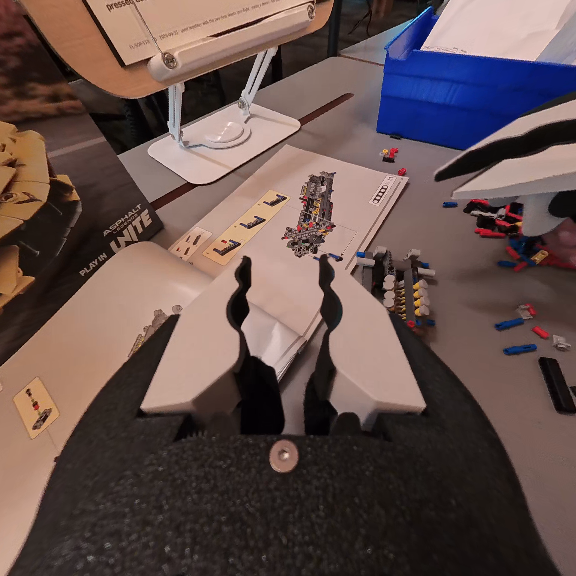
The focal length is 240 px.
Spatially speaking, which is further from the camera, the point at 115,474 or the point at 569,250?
the point at 569,250

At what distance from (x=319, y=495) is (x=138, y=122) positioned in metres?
2.11

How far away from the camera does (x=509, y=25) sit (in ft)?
1.10

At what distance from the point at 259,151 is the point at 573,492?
46.6 centimetres

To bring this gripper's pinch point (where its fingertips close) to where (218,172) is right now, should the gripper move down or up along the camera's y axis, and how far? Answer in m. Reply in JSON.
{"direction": "up", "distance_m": 0.154}

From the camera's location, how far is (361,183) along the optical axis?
32.1 cm

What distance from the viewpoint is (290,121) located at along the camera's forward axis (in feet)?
1.39

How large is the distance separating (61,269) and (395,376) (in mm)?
289

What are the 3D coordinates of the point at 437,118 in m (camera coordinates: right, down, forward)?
(0.208, -0.235, 0.335)

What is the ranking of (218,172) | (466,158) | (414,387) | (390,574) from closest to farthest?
(390,574) < (414,387) < (466,158) < (218,172)

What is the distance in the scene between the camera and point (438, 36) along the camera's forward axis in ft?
1.21

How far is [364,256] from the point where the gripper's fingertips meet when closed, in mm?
125

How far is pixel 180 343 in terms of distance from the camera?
0.08m

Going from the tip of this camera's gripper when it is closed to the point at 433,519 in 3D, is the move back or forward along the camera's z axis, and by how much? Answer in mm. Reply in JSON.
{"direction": "back", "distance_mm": 111}

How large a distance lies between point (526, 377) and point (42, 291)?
1.355 ft

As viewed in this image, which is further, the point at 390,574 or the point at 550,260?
the point at 550,260

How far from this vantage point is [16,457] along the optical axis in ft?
0.58

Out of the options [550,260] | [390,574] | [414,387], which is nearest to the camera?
[390,574]

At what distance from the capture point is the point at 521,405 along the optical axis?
17.7 cm

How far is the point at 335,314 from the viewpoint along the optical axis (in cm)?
10.0

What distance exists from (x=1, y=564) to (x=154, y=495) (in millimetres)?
225

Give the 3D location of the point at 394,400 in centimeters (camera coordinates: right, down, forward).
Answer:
(2.8, 3.0, 6.4)

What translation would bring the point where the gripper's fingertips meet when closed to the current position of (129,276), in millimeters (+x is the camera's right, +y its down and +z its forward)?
(-148, 4, 73)

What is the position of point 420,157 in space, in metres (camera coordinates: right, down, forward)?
(0.190, -0.187, 0.347)

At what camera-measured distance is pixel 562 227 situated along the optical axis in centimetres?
19.0

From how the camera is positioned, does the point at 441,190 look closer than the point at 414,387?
No

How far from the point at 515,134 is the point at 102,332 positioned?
13.37 inches
